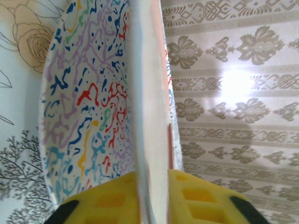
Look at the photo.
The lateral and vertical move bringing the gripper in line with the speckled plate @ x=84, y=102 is 4.8 cm left and 2.3 cm up.
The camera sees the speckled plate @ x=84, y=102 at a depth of 12.6 cm.
